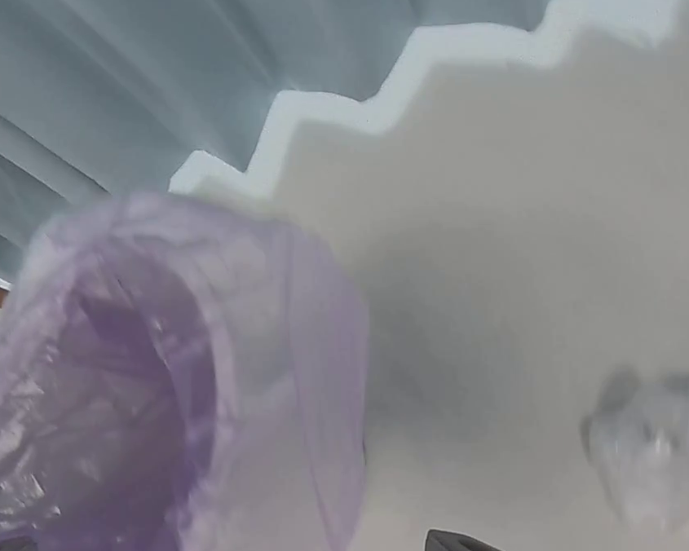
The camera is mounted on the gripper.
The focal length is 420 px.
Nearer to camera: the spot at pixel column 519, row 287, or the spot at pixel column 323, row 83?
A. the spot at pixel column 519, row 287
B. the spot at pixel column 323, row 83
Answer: A. the spot at pixel column 519, row 287
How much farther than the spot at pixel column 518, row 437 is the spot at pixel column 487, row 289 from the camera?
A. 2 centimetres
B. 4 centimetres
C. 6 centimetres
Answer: C. 6 centimetres
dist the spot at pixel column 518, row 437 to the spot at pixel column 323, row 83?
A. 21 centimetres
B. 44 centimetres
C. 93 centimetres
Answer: B. 44 centimetres
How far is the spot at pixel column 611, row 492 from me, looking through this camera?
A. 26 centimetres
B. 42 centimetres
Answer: A. 26 centimetres
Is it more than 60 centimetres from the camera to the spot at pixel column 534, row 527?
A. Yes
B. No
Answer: B. No
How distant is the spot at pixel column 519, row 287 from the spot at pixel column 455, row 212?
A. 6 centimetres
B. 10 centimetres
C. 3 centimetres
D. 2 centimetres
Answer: B. 10 centimetres
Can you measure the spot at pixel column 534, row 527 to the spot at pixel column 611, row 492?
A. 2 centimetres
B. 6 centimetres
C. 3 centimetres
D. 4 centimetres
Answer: B. 6 centimetres
